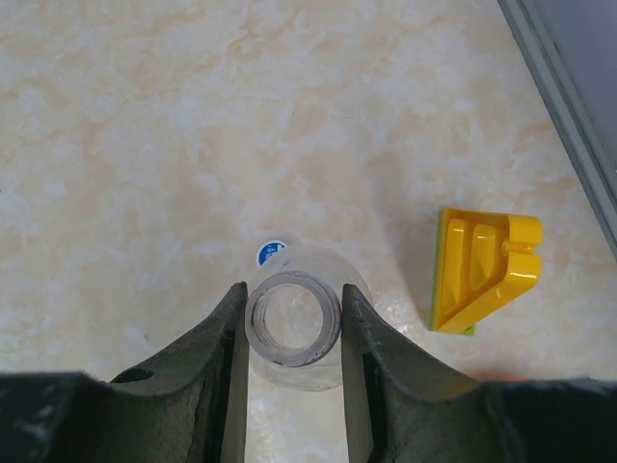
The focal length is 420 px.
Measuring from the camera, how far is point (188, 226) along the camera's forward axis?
1.130 ft

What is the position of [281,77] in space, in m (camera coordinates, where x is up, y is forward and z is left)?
(0.135, 0.368, 0.024)

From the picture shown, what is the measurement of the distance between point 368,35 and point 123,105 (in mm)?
226

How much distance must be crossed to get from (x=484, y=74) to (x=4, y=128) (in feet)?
1.39

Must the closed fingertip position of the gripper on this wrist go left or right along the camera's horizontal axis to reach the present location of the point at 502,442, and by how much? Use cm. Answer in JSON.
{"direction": "right", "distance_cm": 2.1}

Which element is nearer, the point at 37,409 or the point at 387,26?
the point at 37,409

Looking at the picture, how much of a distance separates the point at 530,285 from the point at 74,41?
41.7 centimetres

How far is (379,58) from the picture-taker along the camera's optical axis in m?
0.37

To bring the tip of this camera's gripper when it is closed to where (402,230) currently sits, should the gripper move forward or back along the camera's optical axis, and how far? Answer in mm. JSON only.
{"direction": "forward", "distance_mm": 191}

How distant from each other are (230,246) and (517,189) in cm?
24.1

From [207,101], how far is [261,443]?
0.28m

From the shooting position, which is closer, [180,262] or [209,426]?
[209,426]

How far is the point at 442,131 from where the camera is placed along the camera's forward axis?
1.165ft

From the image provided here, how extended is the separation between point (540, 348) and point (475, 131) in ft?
0.60

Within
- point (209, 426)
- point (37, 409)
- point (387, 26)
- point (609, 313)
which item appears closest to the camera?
point (37, 409)

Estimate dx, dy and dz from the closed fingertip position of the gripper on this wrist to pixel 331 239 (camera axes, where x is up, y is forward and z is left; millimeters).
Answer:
(15, 191, -22)

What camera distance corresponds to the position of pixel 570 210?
0.34 metres

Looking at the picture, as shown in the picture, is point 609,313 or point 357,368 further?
point 609,313

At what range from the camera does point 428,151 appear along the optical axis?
0.35 m

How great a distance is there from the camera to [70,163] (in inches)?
14.05

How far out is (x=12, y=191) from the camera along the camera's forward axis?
353mm

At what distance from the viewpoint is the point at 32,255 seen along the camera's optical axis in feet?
1.12

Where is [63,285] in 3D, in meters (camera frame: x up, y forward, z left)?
(-0.044, 0.337, 0.200)

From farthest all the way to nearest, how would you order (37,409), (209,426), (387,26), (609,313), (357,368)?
1. (387,26)
2. (609,313)
3. (357,368)
4. (209,426)
5. (37,409)

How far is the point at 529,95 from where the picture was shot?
1.182 ft

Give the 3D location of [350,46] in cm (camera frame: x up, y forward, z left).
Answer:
(16.5, 37.2, -3.7)

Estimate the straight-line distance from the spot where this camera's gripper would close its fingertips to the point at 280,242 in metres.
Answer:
0.18
